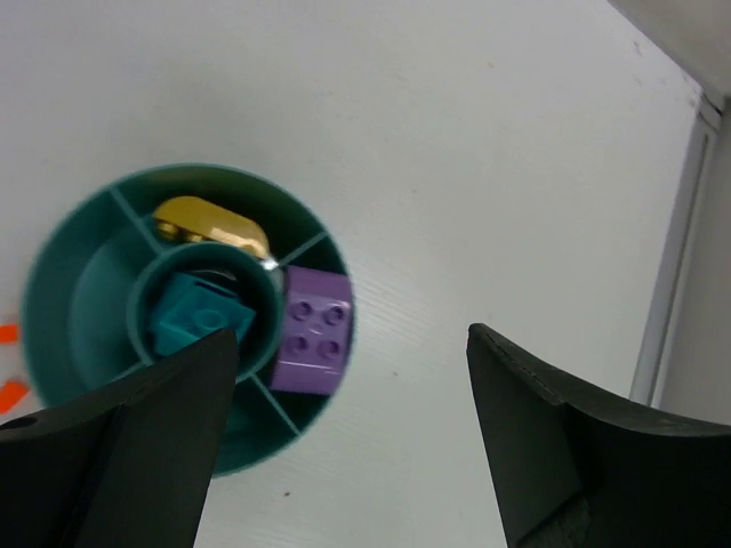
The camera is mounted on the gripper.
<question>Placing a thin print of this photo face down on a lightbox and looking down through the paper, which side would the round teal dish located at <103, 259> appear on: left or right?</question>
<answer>right</answer>
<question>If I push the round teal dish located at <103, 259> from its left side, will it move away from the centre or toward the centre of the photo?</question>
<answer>toward the centre</answer>
